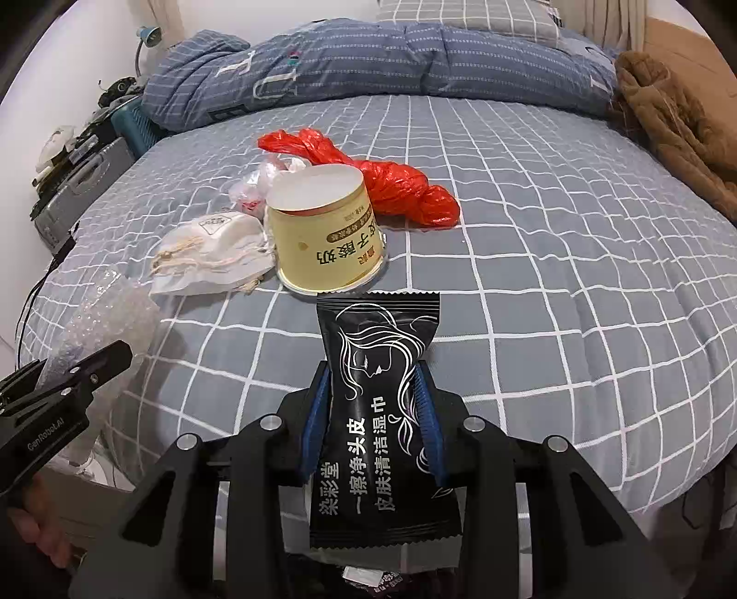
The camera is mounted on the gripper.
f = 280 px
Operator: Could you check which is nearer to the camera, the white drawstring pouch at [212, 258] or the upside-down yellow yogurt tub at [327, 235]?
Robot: the upside-down yellow yogurt tub
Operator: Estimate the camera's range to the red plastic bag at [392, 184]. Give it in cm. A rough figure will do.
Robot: 21 centimetres
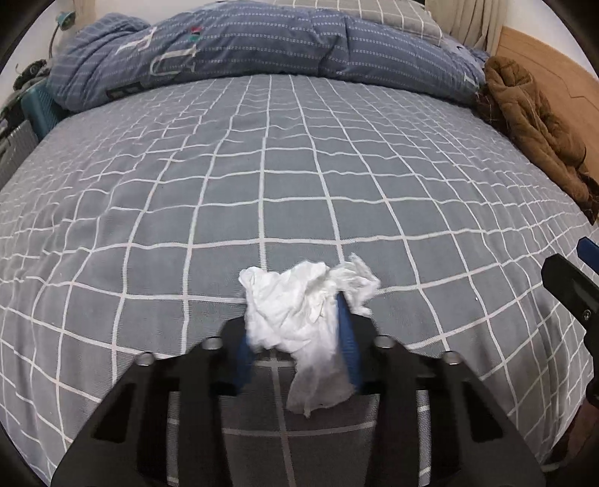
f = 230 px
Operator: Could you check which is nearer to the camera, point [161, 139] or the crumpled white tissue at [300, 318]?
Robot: the crumpled white tissue at [300, 318]
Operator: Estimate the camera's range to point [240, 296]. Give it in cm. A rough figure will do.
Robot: 12 centimetres
